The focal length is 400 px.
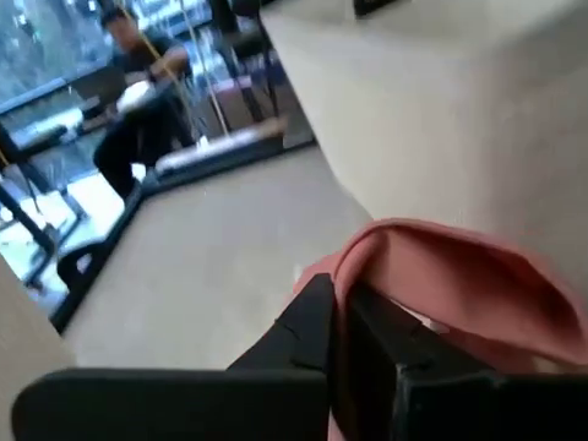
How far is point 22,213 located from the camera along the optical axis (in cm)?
297.2

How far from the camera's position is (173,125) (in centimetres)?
225.6

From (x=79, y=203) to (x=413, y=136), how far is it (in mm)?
3431

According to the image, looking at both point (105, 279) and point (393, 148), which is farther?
point (105, 279)

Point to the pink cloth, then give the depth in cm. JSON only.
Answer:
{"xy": [467, 288], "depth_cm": 10.1}

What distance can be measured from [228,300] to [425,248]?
339 millimetres

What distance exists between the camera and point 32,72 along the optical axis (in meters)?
3.110

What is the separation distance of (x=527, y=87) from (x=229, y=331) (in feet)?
1.037

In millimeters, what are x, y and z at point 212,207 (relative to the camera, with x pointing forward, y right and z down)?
(595, -123, -19)

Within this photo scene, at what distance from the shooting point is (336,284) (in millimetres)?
94

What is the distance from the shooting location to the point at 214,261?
48.1cm

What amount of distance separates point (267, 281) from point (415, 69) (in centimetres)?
29.2

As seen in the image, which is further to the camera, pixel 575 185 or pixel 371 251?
pixel 575 185

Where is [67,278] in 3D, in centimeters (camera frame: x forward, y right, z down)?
(56.0, -32.5, 8.4)

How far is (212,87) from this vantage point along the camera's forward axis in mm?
2971

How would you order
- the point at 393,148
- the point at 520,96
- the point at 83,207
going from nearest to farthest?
the point at 520,96, the point at 393,148, the point at 83,207

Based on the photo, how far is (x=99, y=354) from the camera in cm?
41.7

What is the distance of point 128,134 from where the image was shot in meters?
2.280
